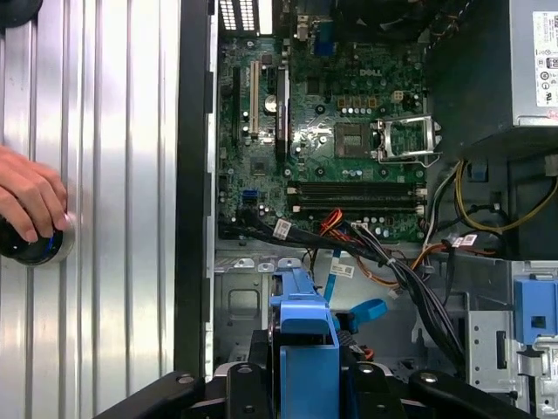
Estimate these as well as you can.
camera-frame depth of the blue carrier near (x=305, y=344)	12.1 cm
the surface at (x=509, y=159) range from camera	40.0 cm
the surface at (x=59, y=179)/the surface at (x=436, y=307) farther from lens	the surface at (x=59, y=179)
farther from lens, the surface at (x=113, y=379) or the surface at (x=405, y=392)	the surface at (x=113, y=379)
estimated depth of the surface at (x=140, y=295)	41.7 cm
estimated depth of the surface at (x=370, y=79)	41.4 cm
